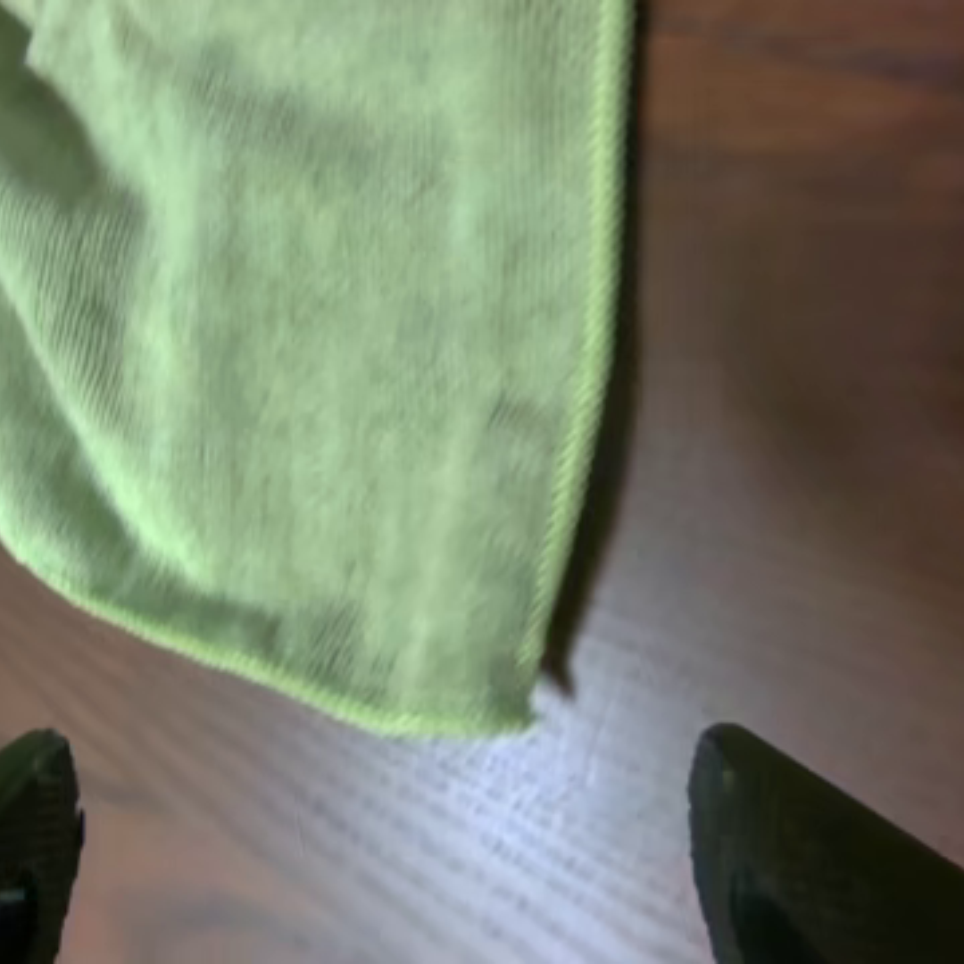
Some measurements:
Input: Compute the displacement from the fingertips to the lime-green cloth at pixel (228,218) in the end-effector frame. Answer in a sentence.
Output: The three-part move needed to put the fingertips on the lime-green cloth is 0.035 metres to the left, 0.041 metres up and 0.144 metres forward.
